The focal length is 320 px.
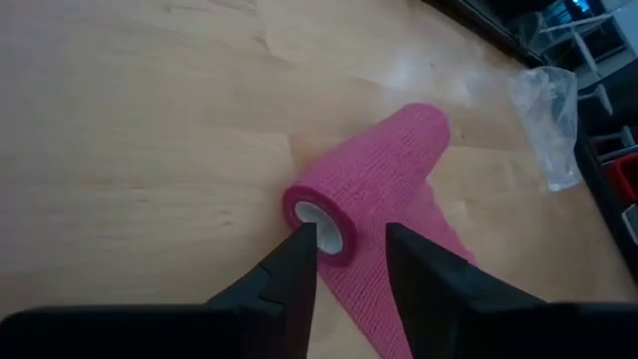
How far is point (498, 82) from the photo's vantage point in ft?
1.46

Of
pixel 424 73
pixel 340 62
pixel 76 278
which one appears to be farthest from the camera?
pixel 424 73

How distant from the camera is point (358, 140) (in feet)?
0.49

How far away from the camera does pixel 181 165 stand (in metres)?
0.12

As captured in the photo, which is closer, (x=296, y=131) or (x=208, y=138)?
(x=208, y=138)

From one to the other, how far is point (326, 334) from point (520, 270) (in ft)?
0.72

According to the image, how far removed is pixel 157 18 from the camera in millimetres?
133

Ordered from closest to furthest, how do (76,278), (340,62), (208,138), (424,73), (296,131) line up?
1. (76,278)
2. (208,138)
3. (296,131)
4. (340,62)
5. (424,73)

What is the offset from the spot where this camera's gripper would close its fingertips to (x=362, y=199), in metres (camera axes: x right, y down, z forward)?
(0.006, -0.012, 0.014)

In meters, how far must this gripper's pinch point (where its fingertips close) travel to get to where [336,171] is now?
0.03

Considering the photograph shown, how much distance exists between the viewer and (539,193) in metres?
0.38

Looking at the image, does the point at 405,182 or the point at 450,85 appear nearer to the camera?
the point at 405,182

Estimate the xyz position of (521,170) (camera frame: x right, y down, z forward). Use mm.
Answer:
(231, -14, 368)

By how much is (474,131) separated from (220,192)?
0.28 m

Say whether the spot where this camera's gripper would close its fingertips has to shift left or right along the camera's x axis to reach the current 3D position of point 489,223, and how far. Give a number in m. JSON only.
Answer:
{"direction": "right", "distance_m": 0.129}

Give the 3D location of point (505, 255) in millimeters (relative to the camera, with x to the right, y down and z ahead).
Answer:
(151, 60, 262)

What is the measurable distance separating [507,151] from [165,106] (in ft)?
1.19

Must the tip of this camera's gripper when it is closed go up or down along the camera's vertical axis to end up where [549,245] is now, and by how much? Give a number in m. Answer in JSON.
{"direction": "down", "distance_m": 0.048}

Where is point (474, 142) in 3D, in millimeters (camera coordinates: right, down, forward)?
(146, -38, 306)

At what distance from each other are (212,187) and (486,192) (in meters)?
0.25

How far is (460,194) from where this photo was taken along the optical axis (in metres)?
0.25

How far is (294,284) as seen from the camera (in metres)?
0.07

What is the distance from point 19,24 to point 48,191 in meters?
0.06

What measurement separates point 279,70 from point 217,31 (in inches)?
1.37

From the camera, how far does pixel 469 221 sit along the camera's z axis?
0.24m

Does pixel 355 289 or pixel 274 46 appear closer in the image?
pixel 355 289

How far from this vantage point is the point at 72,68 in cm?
10.5
